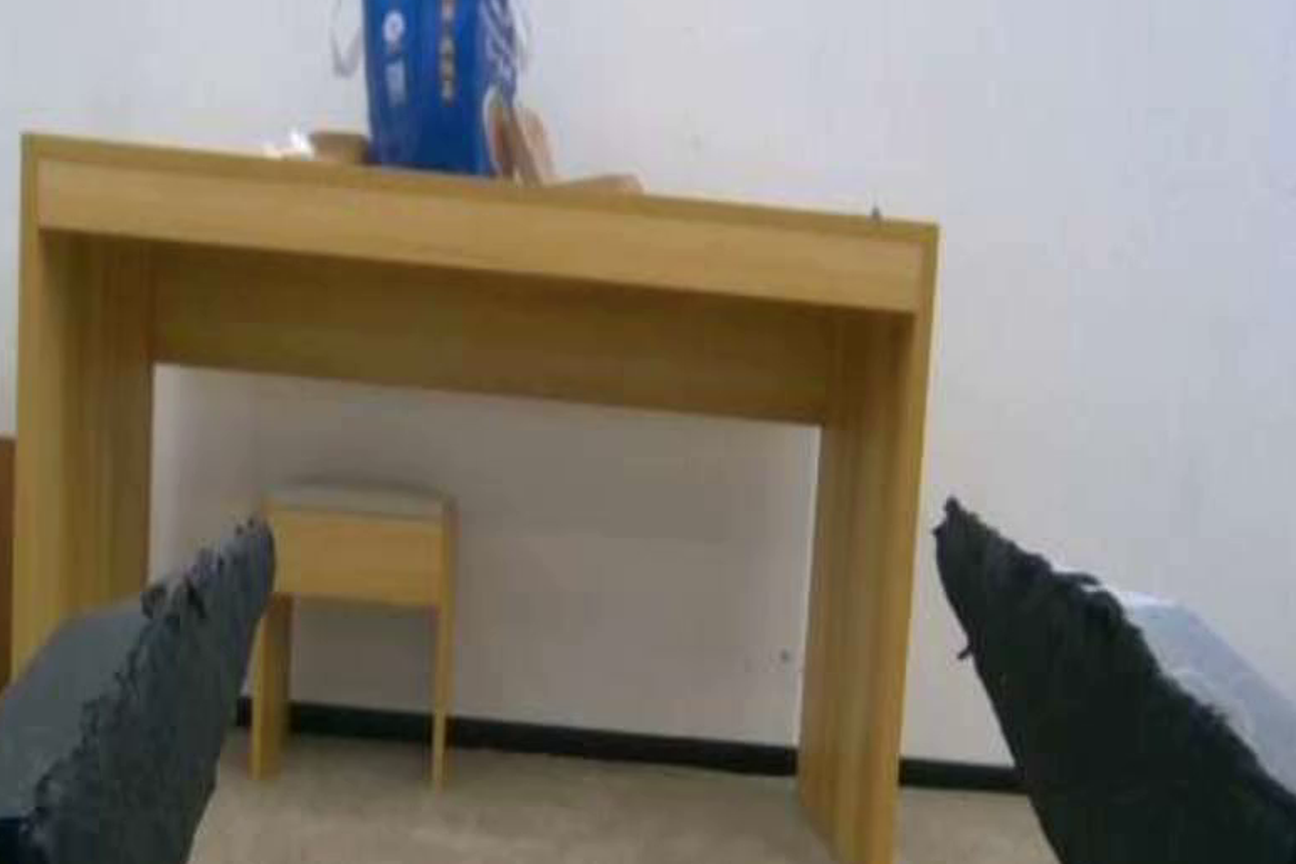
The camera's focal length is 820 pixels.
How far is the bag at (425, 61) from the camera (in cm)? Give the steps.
True span ~ 25.6 cm
Edges: (365, 61), (516, 61)
Span in the image = 516 - 365 = 151 px
Distance from the camera = focal length * true span / span in the image = 820 * 25.6 / 151 = 139.0 cm
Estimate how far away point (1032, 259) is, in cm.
168.8
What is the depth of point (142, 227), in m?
1.26
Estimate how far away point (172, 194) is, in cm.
126.1
